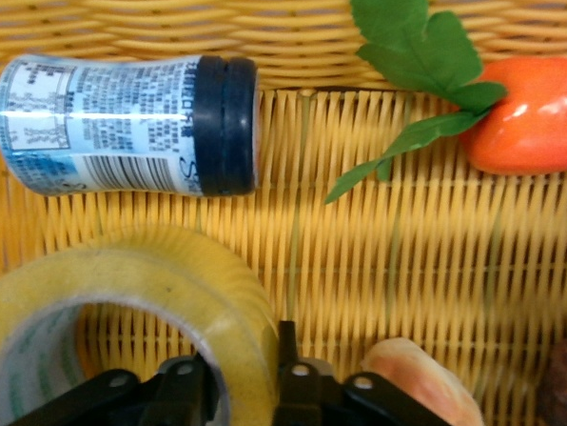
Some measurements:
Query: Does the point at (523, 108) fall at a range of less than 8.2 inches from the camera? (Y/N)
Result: Y
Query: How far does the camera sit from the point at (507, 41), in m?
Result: 0.124
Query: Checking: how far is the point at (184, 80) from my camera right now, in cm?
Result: 11.2
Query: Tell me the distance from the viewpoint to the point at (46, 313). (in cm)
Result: 11.7
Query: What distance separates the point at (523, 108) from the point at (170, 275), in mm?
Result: 128
